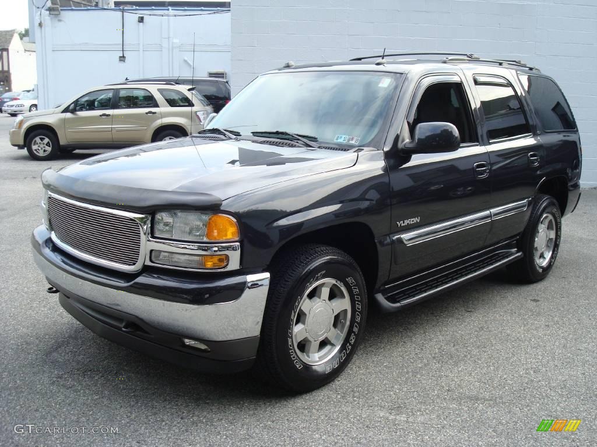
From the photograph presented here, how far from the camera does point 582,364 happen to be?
383 centimetres

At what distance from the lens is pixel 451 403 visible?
3.29 metres

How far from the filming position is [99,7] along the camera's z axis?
25.6m

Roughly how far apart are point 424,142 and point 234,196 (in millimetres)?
1356

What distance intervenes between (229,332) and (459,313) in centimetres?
243

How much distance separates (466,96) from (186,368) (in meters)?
2.88

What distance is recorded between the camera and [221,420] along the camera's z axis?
3076 millimetres

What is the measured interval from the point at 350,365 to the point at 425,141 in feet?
4.77

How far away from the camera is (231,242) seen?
288cm

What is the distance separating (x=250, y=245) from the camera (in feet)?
9.59

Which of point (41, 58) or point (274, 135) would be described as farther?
point (41, 58)

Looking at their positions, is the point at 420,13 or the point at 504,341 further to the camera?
the point at 420,13

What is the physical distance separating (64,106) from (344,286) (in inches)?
480

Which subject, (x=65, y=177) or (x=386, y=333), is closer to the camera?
(x=65, y=177)

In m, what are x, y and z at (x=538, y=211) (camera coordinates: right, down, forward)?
(2.09, -0.10, 5.26)

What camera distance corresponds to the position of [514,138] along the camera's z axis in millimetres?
4922

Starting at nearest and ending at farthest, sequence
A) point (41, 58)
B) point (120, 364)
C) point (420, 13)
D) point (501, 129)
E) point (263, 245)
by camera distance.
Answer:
point (263, 245) < point (120, 364) < point (501, 129) < point (420, 13) < point (41, 58)

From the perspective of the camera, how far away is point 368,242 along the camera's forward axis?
3.66 meters

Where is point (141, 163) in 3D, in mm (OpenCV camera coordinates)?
(-905, -348, 3486)

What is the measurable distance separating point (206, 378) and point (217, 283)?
959 millimetres

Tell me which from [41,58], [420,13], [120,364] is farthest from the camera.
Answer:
[41,58]

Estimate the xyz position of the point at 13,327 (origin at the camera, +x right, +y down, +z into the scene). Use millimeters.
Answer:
(-1964, 718, 4172)

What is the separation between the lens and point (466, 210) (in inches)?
170
